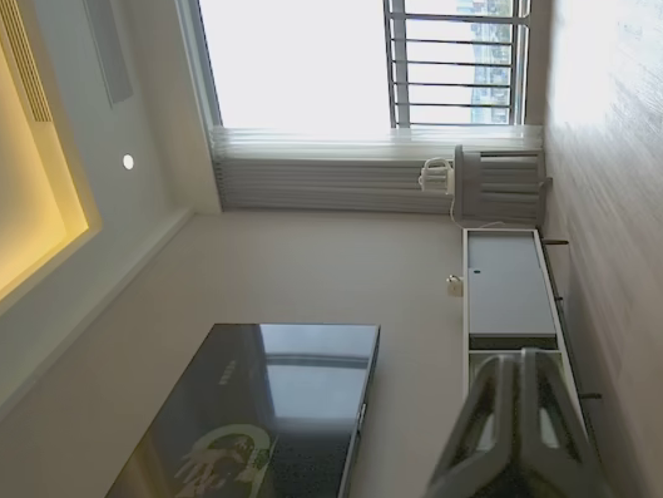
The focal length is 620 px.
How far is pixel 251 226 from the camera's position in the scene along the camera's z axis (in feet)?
14.75

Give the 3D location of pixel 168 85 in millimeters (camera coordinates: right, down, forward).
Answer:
(-957, -1001, 4285)

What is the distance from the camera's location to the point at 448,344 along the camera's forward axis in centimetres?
300.3

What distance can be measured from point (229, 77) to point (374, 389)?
8.368ft

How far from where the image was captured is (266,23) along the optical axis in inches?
165.91

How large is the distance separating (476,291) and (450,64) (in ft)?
6.94

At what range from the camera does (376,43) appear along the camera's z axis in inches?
158.50

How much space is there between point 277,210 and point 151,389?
173.5 cm

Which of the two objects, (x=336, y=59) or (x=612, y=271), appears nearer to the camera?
(x=612, y=271)

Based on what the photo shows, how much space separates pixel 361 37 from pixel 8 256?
225.2 cm

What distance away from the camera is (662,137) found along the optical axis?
139.8cm

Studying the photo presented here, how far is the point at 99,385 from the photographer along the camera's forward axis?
326.8 cm

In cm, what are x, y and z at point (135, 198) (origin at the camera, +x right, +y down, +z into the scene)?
(-115.6, -30.3, 433.4)

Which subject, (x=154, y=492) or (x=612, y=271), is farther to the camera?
(x=154, y=492)

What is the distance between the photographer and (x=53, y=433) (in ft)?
9.99

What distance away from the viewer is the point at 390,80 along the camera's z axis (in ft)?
13.50

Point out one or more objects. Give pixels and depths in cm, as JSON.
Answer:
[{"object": "low dark-topped cabinet", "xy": [509, 286], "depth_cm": 231.6}]

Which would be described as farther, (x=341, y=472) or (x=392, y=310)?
(x=392, y=310)
